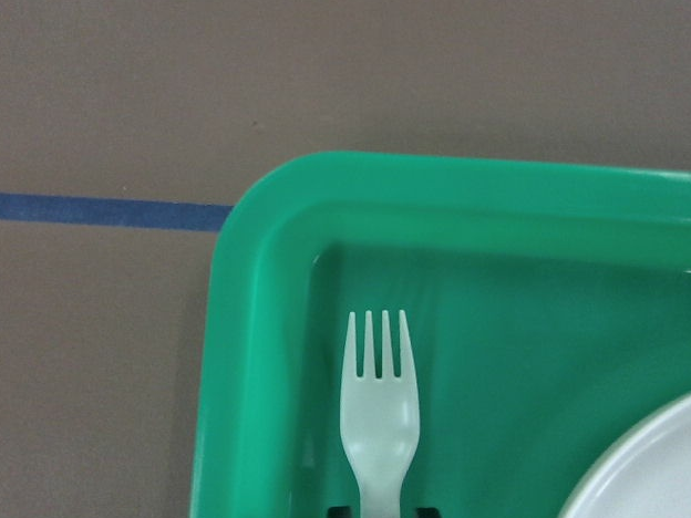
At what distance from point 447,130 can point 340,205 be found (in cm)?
5.4

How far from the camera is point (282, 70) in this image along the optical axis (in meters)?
0.181

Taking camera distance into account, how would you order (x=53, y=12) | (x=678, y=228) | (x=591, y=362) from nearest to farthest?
(x=678, y=228) < (x=591, y=362) < (x=53, y=12)

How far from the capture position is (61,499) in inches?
7.34

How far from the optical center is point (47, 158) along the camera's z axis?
190 millimetres

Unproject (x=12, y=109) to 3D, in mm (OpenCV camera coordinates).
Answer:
(-124, -56, 191)

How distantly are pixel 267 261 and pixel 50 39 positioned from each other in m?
0.126

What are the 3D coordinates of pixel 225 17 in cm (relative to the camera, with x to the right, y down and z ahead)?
(-4.3, -8.6, 18.4)

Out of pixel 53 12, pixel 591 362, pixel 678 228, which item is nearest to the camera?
pixel 678 228

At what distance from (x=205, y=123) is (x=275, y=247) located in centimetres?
6.3

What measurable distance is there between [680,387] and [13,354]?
232 mm

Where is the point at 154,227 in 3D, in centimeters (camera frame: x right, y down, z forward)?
(-6.9, -1.1, 18.5)

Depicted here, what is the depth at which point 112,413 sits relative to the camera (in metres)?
0.185

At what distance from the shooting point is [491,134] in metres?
0.174

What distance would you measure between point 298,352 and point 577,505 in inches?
3.67

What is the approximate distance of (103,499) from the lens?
0.606ft

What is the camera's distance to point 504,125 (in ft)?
0.569

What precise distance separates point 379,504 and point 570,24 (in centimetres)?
16.3

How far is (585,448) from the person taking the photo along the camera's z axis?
0.547 ft

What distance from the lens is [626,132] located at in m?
0.169

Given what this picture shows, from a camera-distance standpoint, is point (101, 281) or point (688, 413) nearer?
point (688, 413)

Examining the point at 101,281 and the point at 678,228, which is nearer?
the point at 678,228

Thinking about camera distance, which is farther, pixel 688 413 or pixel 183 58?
pixel 183 58
